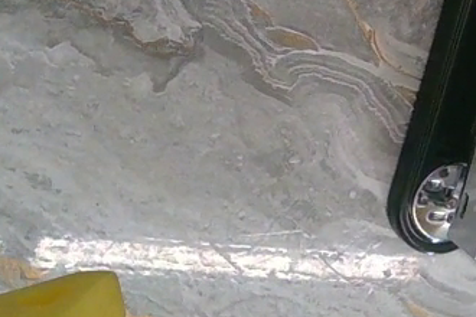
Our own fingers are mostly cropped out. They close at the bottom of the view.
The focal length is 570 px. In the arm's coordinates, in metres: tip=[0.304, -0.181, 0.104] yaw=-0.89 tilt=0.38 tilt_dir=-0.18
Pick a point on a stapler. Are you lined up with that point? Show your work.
Stapler: pixel (465, 188)
Where the gripper would land: (238, 148)
Offset right in the image ≈ 0.065 m
Offset up in the image ≈ -0.012 m
Image right, in the arm's axes = (cos(yaw), sin(yaw)) = (cos(-0.89), sin(-0.89)) = (0.629, -0.777)
Image up, in the arm's axes = (-sin(yaw), cos(yaw)) = (0.777, 0.629)
Move = offset right · image right + offset up · image up = 0.065 · (0.629, -0.777) + (-0.012) · (0.777, 0.629) = (0.032, -0.058) m
Target = tip + move = (0.304, -0.181) + (0.032, -0.058) = (0.336, -0.239) m
Distance to move = √(0.032² + (-0.058)²) = 0.066 m
Lined up (within 0.02 m)? 0.066 ≥ 0.02, so no
